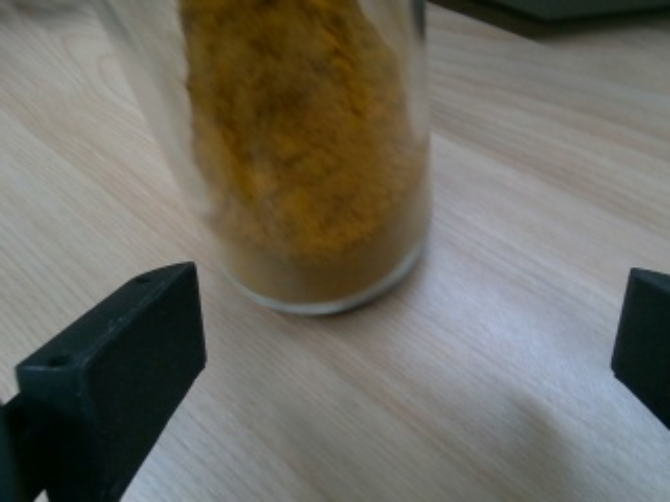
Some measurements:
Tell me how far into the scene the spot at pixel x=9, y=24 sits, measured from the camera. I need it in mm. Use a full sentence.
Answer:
The depth of the spot at pixel x=9, y=24 is 179 millimeters.
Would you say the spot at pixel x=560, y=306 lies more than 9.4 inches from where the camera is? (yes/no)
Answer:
No.
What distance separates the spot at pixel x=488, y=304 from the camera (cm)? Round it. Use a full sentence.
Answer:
The distance between the lens and the spot at pixel x=488, y=304 is 11 centimeters.
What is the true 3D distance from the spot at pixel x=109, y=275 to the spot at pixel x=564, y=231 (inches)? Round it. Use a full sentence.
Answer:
A straight line from the spot at pixel x=109, y=275 to the spot at pixel x=564, y=231 would be 5 inches long.
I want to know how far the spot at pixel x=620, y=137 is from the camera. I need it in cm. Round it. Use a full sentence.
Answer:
The depth of the spot at pixel x=620, y=137 is 13 centimeters.
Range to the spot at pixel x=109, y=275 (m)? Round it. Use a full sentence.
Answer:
The distance between the lens and the spot at pixel x=109, y=275 is 0.12 meters.
